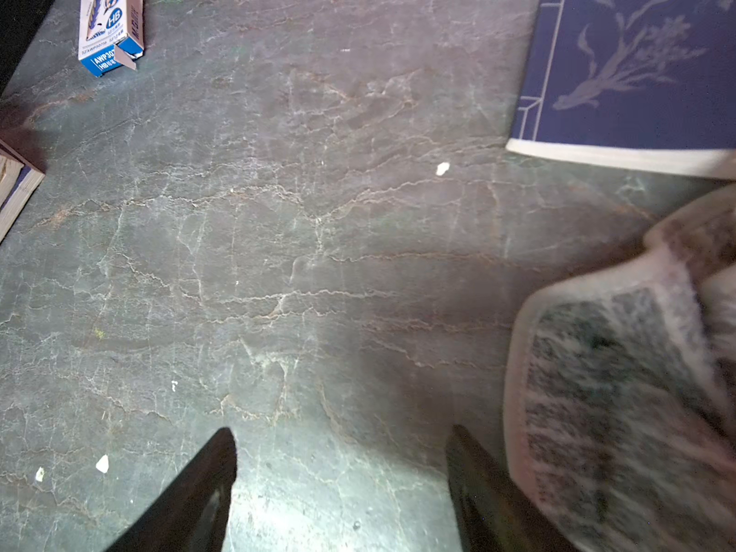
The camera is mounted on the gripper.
Quick check: is the grey-white cloth at (628, 382) within 2.6 in of the fingertips on the gripper, as the crow flies? True or false?
False
How should the gripper move sideways to line up with the pencil box at (110, 33): to the left or to the right?
Left
Direction check: does moving the pencil box at (110, 33) to the dark blue book mean going left or right in the image?
Right
The pencil box at (110, 33) is fixed in place. Closer to the camera or farther from it: which way does the dark blue book have to go to reach it?
Farther
To place the grey-white cloth at (628, 382) at the dark blue book, would a person move it down or up in the picture?
Up
If the pencil box at (110, 33) were slid to the grey-white cloth at (628, 382), which way would it move in the image, down or up?
Down
